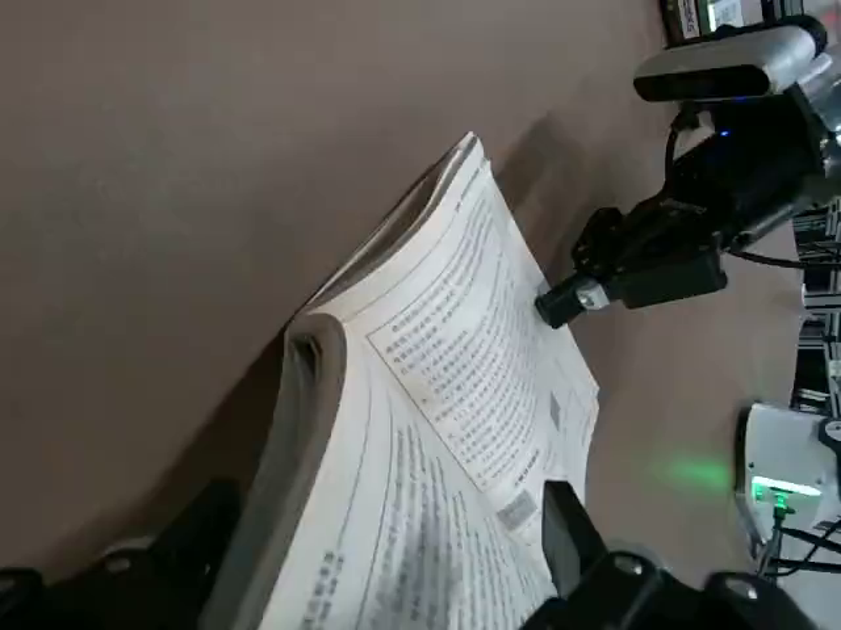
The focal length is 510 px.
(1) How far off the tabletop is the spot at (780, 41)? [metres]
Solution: approximately 0.15 m
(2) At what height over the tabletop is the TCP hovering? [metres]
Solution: approximately 0.07 m
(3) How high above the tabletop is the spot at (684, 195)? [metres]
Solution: approximately 0.09 m
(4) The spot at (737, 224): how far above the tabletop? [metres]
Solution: approximately 0.12 m
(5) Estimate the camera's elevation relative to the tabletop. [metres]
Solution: approximately 0.19 m
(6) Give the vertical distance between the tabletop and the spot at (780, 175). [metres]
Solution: approximately 0.14 m
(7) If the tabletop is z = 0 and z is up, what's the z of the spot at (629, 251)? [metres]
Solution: approximately 0.06 m
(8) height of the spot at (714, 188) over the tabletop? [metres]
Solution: approximately 0.11 m
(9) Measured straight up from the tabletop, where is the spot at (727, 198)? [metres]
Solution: approximately 0.11 m
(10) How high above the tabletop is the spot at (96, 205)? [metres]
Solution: approximately 0.00 m
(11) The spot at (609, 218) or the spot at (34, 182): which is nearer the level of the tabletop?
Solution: the spot at (34, 182)
